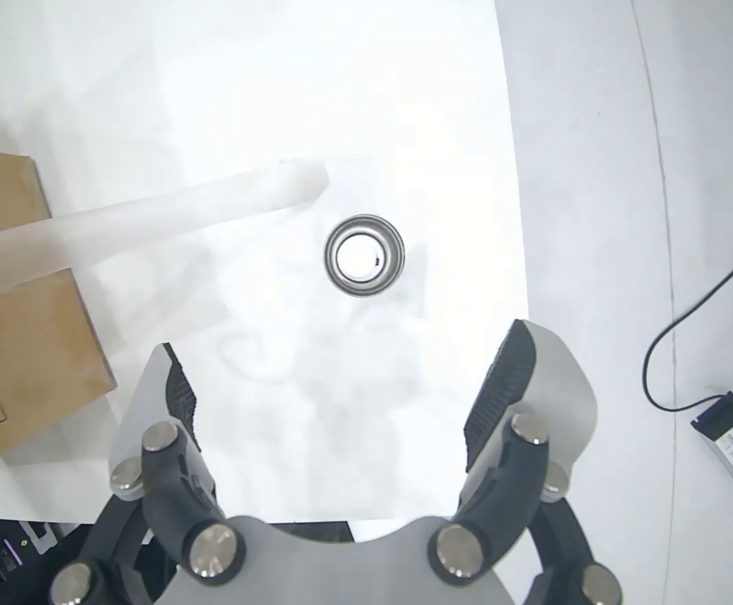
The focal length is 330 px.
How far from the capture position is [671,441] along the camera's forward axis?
0.841 metres

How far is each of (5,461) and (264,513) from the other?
362mm

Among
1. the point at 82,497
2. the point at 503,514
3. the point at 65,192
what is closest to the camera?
the point at 503,514

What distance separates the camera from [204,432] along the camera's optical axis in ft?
1.084

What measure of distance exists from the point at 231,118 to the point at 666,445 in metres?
1.183

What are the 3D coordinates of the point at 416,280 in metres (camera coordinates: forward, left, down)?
(0.273, -0.038, -0.015)

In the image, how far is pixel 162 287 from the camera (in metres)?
0.298

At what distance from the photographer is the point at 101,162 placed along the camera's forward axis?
0.276 metres

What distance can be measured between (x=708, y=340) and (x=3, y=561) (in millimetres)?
2109

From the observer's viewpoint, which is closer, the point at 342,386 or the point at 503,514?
the point at 503,514

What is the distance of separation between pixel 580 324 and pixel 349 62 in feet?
2.715

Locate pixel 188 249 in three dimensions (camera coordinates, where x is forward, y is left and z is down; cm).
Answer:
(28.7, 16.0, -4.5)

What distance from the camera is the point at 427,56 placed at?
0.777 ft

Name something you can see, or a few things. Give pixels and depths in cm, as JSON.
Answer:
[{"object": "pale translucent strip", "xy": [197, 207], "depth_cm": 27.4}]

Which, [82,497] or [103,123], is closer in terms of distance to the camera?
[103,123]

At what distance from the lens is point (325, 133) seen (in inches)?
10.05

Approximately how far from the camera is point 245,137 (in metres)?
0.261

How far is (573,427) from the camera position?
0.080 metres
